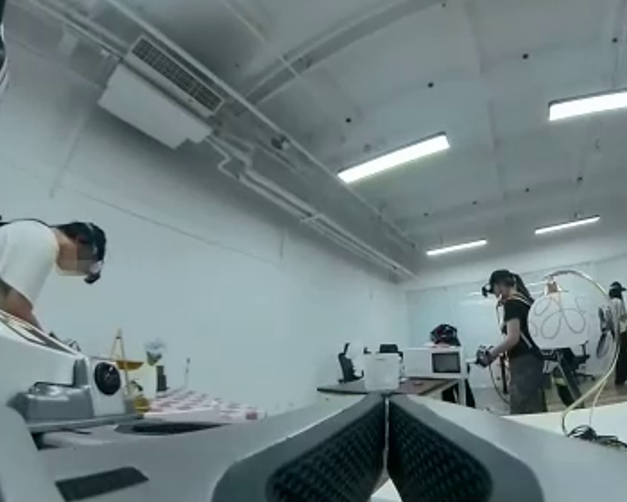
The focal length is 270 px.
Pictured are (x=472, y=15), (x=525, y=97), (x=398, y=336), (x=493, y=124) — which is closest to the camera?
(x=472, y=15)

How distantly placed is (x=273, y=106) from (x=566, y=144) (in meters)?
3.991

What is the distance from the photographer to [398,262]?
554.5cm

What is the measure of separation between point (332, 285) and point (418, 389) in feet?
9.260

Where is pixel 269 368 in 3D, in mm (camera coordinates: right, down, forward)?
(-557, 1368, 3146)

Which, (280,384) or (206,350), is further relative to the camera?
(280,384)

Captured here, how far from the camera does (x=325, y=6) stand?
1.696m

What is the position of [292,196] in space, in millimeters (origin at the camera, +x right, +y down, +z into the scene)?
(-246, -624, 3165)

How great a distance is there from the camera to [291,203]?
11.092ft

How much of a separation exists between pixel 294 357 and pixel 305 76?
127.24 inches

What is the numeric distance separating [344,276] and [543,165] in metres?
3.795

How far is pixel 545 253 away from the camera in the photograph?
4.139 m

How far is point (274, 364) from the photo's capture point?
320.0 centimetres

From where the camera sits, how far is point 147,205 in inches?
99.08

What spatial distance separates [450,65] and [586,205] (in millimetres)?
4506

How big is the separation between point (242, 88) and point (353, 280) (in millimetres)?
3395

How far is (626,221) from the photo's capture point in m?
3.065

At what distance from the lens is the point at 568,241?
3865 millimetres

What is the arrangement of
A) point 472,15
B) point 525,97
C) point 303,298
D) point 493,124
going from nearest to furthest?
point 472,15
point 525,97
point 493,124
point 303,298

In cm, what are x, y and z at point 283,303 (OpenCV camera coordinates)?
(-38.9, 67.2, 353.5)

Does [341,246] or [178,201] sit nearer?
[178,201]

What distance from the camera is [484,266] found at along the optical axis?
16.071ft

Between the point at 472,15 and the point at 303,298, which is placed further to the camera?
the point at 303,298
